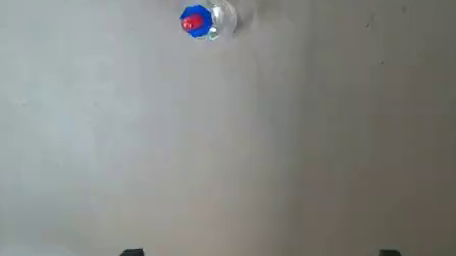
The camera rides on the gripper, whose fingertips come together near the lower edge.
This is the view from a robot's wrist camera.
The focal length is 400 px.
From the fingertips, the distance to the bottle comes to 34.3 centimetres.
